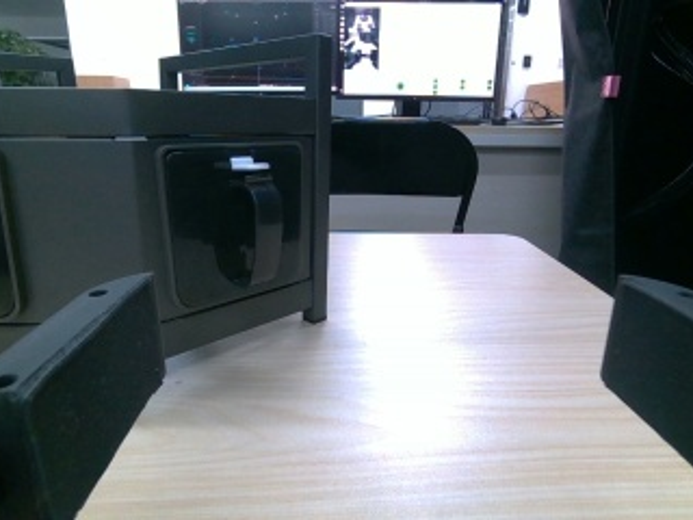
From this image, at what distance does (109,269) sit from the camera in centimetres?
18.1

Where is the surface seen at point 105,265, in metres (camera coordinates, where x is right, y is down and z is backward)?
(-0.094, 0.002, -0.181)

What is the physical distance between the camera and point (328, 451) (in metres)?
0.16

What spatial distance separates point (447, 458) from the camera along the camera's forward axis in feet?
0.53

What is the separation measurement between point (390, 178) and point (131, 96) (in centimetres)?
93.1

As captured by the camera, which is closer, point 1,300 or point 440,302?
point 1,300

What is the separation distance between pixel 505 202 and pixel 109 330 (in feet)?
5.51

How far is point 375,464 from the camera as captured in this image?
0.16 meters

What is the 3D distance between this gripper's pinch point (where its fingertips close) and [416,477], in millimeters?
75

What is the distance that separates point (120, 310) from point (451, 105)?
1928 millimetres

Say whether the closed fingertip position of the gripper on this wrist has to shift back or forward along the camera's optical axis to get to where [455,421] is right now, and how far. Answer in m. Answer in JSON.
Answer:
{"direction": "forward", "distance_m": 0.068}

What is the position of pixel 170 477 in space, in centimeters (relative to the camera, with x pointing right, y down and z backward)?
(-5.6, 6.9, -14.7)

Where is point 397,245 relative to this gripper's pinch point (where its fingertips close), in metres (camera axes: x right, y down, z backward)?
(0.040, -0.020, -0.327)

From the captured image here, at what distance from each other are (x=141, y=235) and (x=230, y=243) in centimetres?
3.6

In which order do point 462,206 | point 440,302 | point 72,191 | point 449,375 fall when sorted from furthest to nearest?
point 462,206 > point 440,302 > point 449,375 > point 72,191

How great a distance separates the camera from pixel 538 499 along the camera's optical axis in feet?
0.47

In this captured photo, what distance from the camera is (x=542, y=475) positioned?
0.15m

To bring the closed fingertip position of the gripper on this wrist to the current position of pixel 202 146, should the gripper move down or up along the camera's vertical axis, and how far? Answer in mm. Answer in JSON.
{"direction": "up", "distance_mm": 52}

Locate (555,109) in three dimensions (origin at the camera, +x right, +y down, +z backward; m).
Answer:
(0.822, -0.594, -1.864)

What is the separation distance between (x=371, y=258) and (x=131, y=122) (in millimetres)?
251

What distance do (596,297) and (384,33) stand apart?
1704 mm

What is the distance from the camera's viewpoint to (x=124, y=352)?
0.265 ft

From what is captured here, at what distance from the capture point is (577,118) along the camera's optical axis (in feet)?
4.30

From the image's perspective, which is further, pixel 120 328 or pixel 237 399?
pixel 237 399

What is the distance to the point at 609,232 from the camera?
128.9 cm

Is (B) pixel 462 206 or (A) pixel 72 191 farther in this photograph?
(B) pixel 462 206

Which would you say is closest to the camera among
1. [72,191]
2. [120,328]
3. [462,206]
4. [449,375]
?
[120,328]
